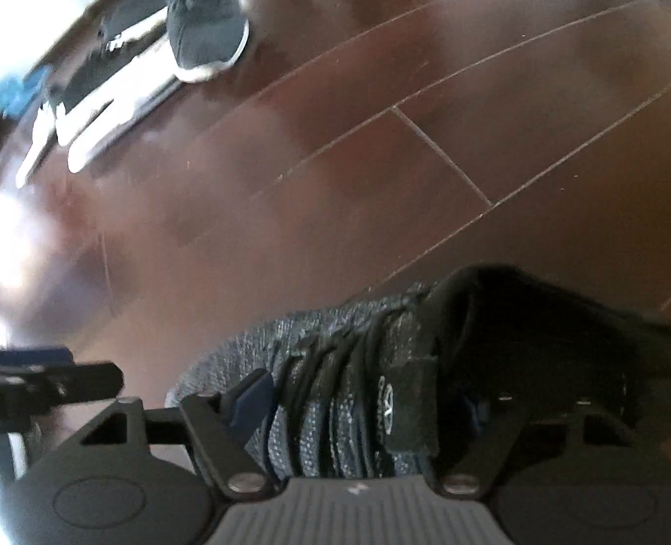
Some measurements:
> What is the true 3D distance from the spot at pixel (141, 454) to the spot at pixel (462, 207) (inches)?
8.8 inches
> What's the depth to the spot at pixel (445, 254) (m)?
0.222 metres
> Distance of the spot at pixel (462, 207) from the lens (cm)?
22.9 centimetres
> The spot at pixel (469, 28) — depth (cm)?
28.6 centimetres
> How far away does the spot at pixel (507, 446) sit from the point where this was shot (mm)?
65 millimetres
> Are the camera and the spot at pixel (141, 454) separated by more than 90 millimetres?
nope
